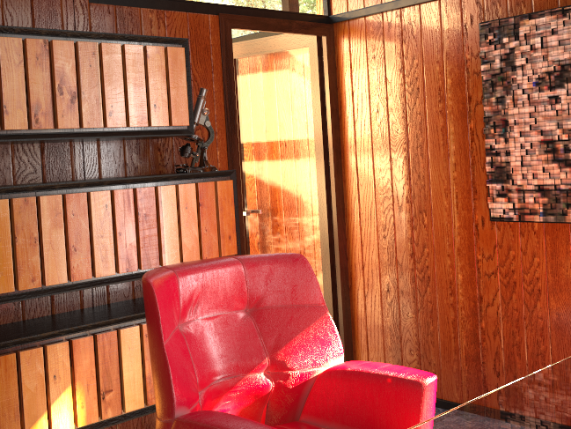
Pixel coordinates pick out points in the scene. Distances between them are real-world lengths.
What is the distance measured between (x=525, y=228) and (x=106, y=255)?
1.75 metres

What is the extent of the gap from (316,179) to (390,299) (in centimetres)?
75

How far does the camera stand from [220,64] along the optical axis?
360 cm

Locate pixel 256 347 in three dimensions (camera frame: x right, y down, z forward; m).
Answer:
(-0.08, 0.39, 2.33)

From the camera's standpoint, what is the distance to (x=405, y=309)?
12.8ft

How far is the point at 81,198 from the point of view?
282 centimetres

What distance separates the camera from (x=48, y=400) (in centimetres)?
277

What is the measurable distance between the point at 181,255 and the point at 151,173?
0.45 m

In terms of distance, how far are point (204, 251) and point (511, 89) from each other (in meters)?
1.45

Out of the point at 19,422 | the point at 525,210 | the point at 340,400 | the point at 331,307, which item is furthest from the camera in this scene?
the point at 331,307

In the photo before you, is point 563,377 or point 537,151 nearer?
point 563,377

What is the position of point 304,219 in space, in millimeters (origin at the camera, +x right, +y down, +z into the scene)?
(107, 28, 4269)

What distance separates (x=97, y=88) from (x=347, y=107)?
1.58 m

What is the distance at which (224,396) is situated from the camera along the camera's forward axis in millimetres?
2296

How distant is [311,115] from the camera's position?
4.17 metres

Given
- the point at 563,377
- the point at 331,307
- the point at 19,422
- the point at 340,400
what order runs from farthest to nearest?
1. the point at 331,307
2. the point at 19,422
3. the point at 340,400
4. the point at 563,377

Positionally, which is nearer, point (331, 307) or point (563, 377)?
point (563, 377)

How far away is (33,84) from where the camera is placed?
2689 mm

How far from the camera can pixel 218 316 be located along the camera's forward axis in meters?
2.31

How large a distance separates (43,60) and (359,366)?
151 cm

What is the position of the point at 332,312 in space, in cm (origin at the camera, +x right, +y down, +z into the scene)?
(25, 52, 420)

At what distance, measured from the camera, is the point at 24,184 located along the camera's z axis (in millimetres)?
2828

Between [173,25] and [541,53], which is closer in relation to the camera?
[541,53]
